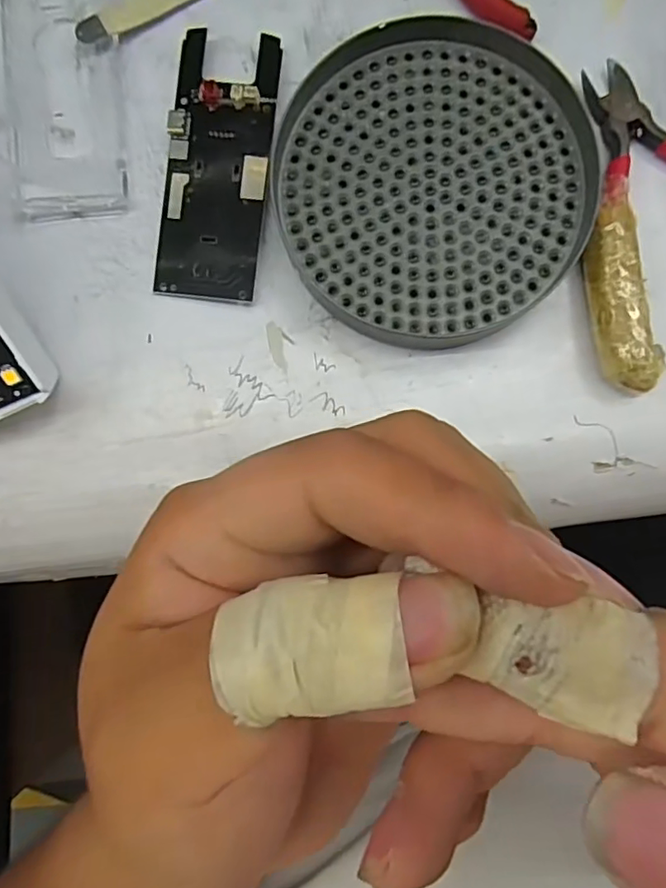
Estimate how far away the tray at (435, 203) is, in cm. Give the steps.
Edge pixels: (435, 14), (435, 349)
Real span ≈ 12.5 cm
Span in the image = 349 - 14 = 335 px
Focal length ≈ 560 px
Depth = focal length * real span / span in the image = 560 * 12.5 / 335 = 20.9 cm
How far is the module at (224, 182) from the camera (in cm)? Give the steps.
Edge pixels: (204, 27), (172, 295)
Real span ≈ 10.3 cm
Span in the image = sqrt((204 - 172)^2 + (295 - 27)^2) = 270 px
Depth = focal length * real span / span in the image = 560 * 10.3 / 270 = 21.4 cm
